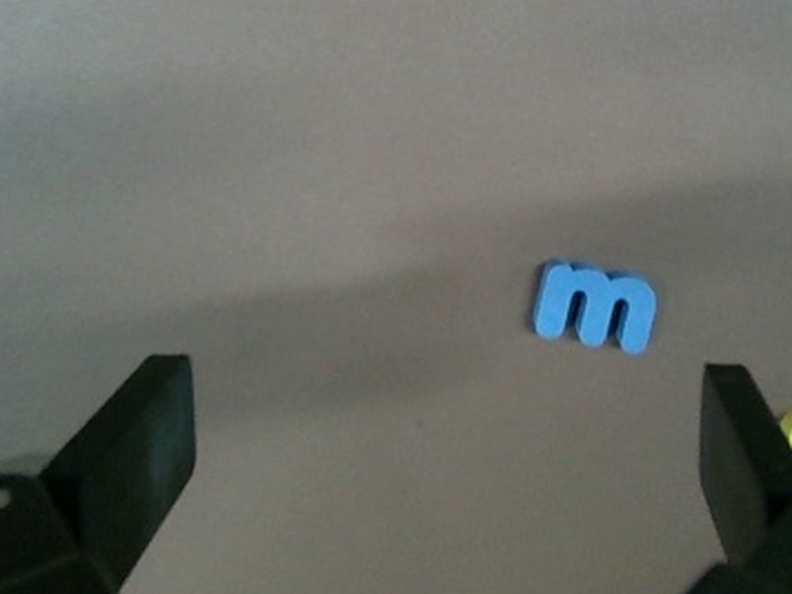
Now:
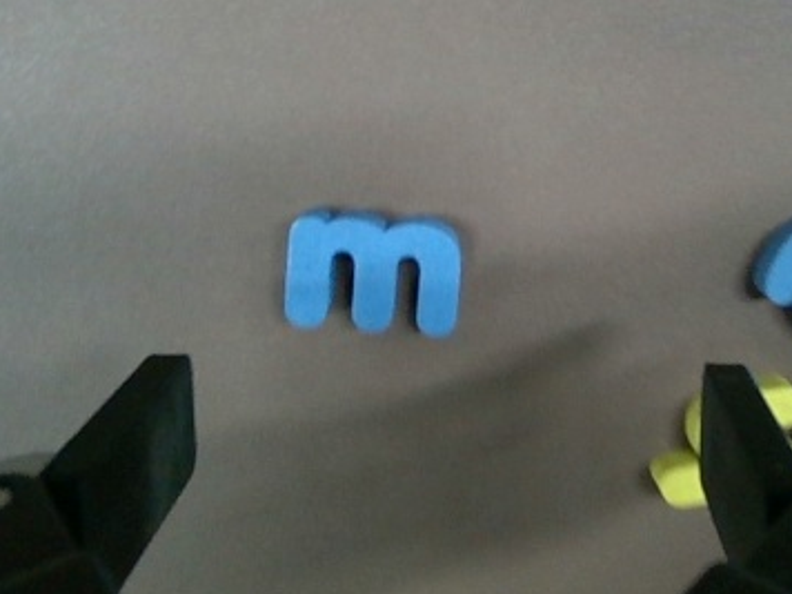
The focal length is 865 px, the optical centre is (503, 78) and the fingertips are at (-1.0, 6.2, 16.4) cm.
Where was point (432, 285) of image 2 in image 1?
[634, 320]
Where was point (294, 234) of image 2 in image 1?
[550, 276]
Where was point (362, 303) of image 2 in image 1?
[587, 326]
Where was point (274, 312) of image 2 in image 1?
[527, 326]
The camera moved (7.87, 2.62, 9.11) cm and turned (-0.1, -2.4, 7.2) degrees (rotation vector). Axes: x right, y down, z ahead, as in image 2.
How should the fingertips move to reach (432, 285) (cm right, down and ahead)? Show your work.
In image 1: (634, 320)
Lens distortion: small
Corrected for the turn = (634, 320) rotated by (0.1, 2.4, -7.2) degrees = (701, 300)
Parallax in x = 701 - 432 = 269 px
Pixels from centre = 701 - 503 = 198 px
Depth = (focal length * move right - pixels from centre * move ahead) / parallax = (865 * 7.87 - 198 * 9.11) / 269 = (6807.55 - 1803.78) / 269 = 5003.77 / 269 = 18.6 cm
Right of the camera = (x - centre x) * depth / focal length = (432 - 503) * 18.6 / 865 = -1.5 cm
Down from the camera = (y - centre y) * depth / focal length = (285 - 78) * 18.6 / 865 = 4.5 cm
From the fingertips = (right, down, depth) - fingertips = (-1.5, 4.5, 18.6) - (-1.0, 6.2, 16.4) = (-0.5, -1.7, 2.2) cm
Between the fingers? no
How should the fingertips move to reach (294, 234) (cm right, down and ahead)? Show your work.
In image 1: (550, 276)
Lens distortion: small
Corrected for the turn = (550, 276) rotated by (0.1, 2.4, -7.2) degrees = (611, 265)
Parallax in x = 611 - 294 = 317 px
Pixels from centre = 611 - 503 = 108 px
Depth = (focal length * move right - pixels from centre * move ahead) / parallax = (865 * 7.87 - 108 * 9.11) / 317 = (6807.55 - 983.88) / 317 = 5823.67 / 317 = 18.4 cm
Right of the camera = (x - centre x) * depth / focal length = (294 - 503) * 18.4 / 865 = -4.4 cm
Down from the camera = (y - centre y) * depth / focal length = (234 - 78) * 18.4 / 865 = 3.3 cm
From the fingertips = (right, down, depth) - fingertips = (-4.4, 3.3, 18.4) - (-1.0, 6.2, 16.4) = (-3.4, -2.9, 2.0) cm
Between the fingers? no
